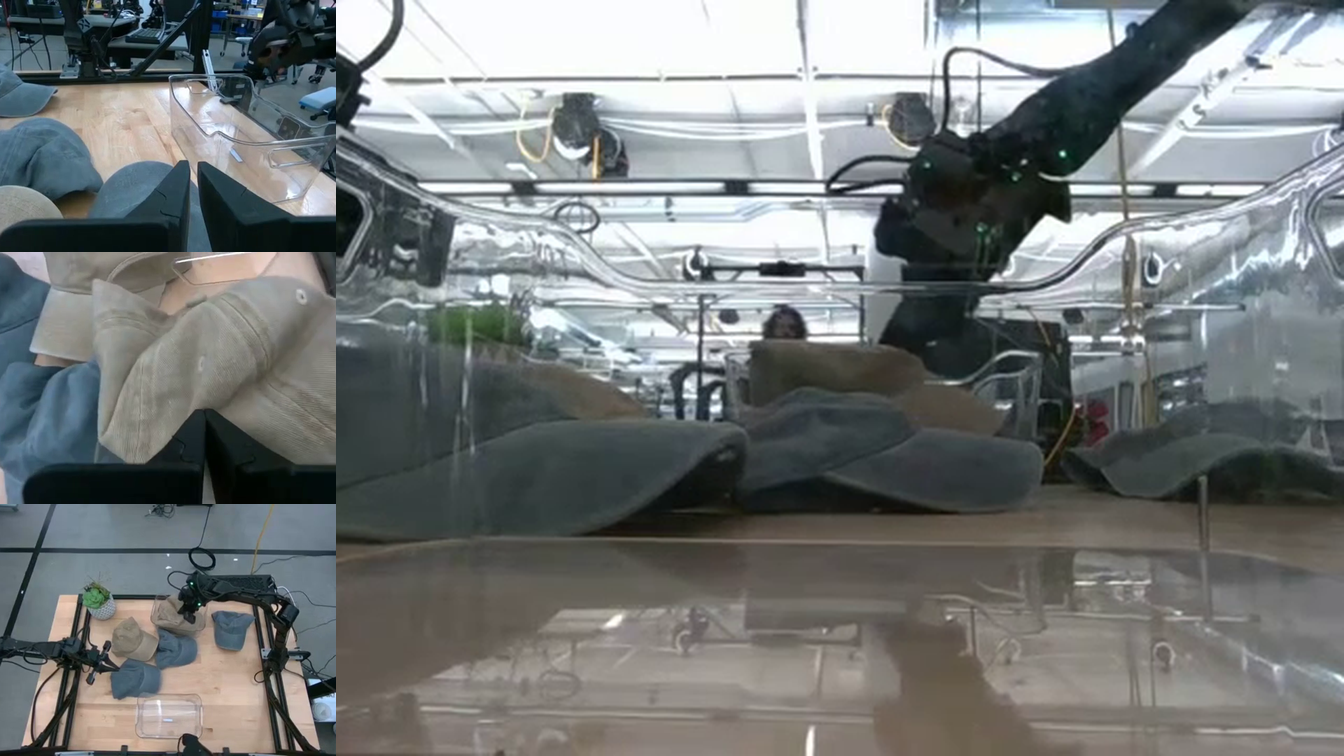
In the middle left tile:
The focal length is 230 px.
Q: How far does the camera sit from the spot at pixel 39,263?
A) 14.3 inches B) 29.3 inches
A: A) 14.3 inches
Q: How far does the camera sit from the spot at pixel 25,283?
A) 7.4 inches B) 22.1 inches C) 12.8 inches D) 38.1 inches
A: C) 12.8 inches
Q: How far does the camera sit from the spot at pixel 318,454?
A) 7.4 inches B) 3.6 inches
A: B) 3.6 inches
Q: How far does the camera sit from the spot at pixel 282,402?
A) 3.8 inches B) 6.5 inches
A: A) 3.8 inches
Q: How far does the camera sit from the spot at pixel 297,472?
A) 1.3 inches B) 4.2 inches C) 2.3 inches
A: A) 1.3 inches
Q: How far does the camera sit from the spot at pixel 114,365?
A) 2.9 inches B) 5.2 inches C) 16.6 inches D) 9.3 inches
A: B) 5.2 inches
